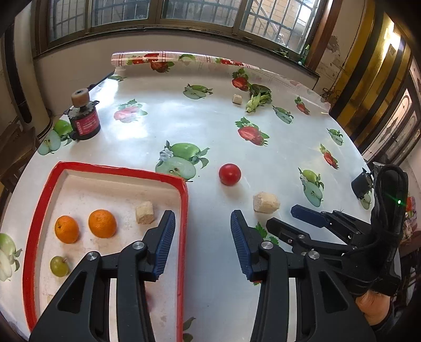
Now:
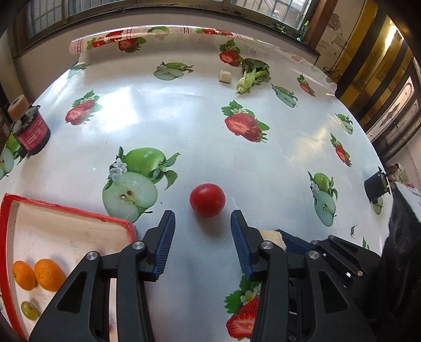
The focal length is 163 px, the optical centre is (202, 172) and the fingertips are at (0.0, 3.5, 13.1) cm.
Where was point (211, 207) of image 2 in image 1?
[232, 178]
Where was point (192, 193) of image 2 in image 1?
[220, 168]
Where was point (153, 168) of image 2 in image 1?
[192, 155]
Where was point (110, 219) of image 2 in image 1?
[169, 178]
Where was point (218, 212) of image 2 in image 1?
[236, 183]
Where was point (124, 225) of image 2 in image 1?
[177, 185]
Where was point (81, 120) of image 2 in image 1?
[129, 119]
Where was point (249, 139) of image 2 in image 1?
[254, 143]
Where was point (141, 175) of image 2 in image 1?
[184, 159]
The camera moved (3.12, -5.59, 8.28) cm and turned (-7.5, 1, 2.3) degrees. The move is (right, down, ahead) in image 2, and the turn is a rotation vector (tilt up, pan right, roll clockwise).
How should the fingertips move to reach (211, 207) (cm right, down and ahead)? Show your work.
Match in image 1: (232, 178)
Lens distortion: small
Corrected for the turn = (232, 178) rotated by (7.5, -1, -2.3) degrees = (229, 155)
Disparity in y = 155 - 207 = -52 px
Pixels from centre = 155 - 172 = -17 px
Depth = (focal length · move down - pixels from centre · move ahead) / disparity = (163 · (-5.59) - (-17) · 8.28) / (-52) = (-911.17 - (-140.76)) / (-52) = -770.41 / (-52) = 14.8 cm
Right of the camera = (x - centre x) · depth / focal length = (211 - 202) · 14.8 / 163 = 0.8 cm
Down from the camera = (y - centre y) · depth / focal length = (207 - 172) · 14.8 / 163 = 3.2 cm
Offset = (right, down, depth) - fingertips = (0.8, 3.2, 14.8) - (0.0, 3.5, 13.1) = (0.8, -0.3, 1.7) cm
Between the fingers? no
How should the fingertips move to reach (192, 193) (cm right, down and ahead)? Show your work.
Match in image 1: (220, 168)
Lens distortion: small
Corrected for the turn = (220, 168) rotated by (7.5, -1, -2.3) degrees = (217, 146)
Disparity in y = 146 - 193 = -47 px
Pixels from centre = 146 - 172 = -26 px
Depth = (focal length · move down - pixels from centre · move ahead) / disparity = (163 · (-5.59) - (-26) · 8.28) / (-47) = (-911.17 - (-215.28)) / (-47) = -695.89 / (-47) = 14.8 cm
Right of the camera = (x - centre x) · depth / focal length = (192 - 202) · 14.8 / 163 = -0.9 cm
Down from the camera = (y - centre y) · depth / focal length = (193 - 172) · 14.8 / 163 = 1.9 cm
Offset = (right, down, depth) - fingertips = (-0.9, 1.9, 14.8) - (0.0, 3.5, 13.1) = (-0.9, -1.6, 1.7) cm
Between the fingers? no
